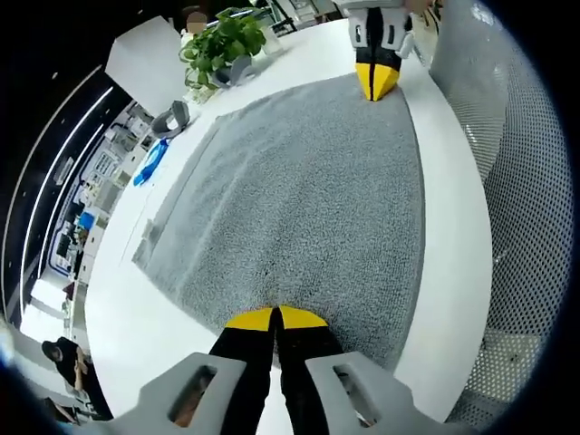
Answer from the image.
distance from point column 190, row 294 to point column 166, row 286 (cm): 5.8
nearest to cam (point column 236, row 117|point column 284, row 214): point column 284, row 214
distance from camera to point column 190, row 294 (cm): 16.6
